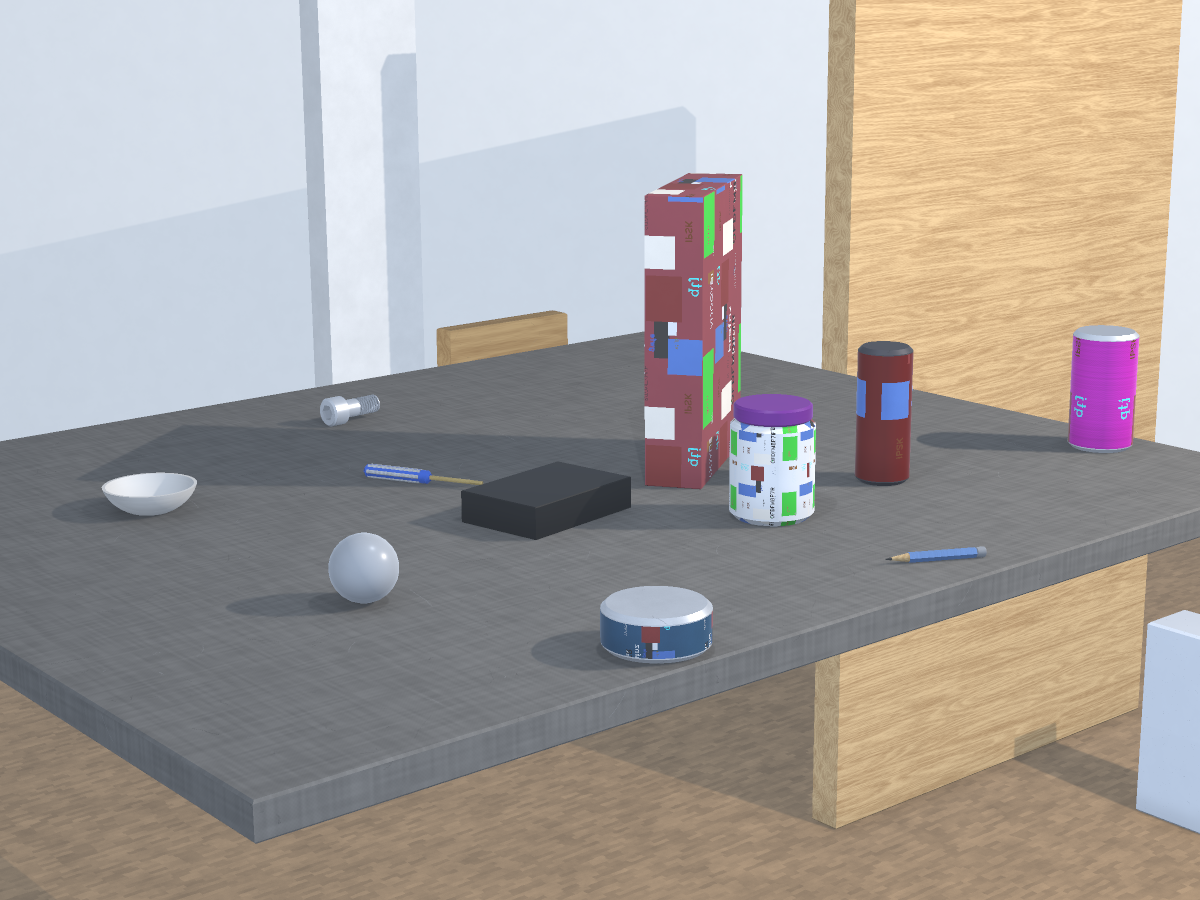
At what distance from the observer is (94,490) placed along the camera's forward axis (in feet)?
6.54

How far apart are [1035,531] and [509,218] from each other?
3522mm

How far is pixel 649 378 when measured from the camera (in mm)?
1969

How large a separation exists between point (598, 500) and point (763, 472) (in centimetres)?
15.5

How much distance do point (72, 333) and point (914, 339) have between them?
2.88m

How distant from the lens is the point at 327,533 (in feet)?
6.06

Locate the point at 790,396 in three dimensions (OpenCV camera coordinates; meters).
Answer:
(0.175, -0.049, 1.889)

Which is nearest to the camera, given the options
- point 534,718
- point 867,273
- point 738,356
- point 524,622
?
point 534,718

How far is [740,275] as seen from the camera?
2101 millimetres

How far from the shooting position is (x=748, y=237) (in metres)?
5.20

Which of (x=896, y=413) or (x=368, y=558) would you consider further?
(x=896, y=413)

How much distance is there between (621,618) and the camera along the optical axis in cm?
151.9

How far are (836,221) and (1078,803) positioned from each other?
1090 millimetres

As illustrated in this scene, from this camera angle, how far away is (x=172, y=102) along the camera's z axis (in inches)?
206.58

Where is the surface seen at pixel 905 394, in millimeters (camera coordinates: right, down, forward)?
(293, -53, 1971)

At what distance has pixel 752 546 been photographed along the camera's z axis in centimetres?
180.2

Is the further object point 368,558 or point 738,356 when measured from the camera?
point 738,356
